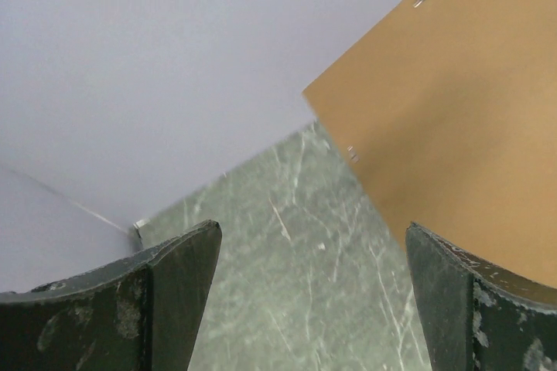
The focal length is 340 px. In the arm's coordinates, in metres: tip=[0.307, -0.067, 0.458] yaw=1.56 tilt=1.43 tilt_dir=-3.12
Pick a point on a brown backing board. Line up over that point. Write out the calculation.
Brown backing board: pixel (504, 150)
Going straight down, the gripper lands at: (381, 342)
Offset right in the image ≈ 0.161 m
Offset up in the image ≈ 0.156 m
Image right, in the arm's axes = (cos(yaw), sin(yaw)) = (cos(1.56), sin(1.56)) = (0.011, 1.000)
Image up, in the arm's axes = (-sin(yaw), cos(yaw)) = (-1.000, 0.011)
Move = offset right × image right + offset up × image up = 0.161 × (0.011, 1.000) + 0.156 × (-1.000, 0.011) = (-0.154, 0.163) m
Target = tip + move = (0.307, -0.067) + (-0.154, 0.163) = (0.153, 0.096) m
Distance to move = √((-0.154)² + 0.163²) = 0.224 m
Lined up before the move (within 0.02 m)? 0.224 ≥ 0.02, so no
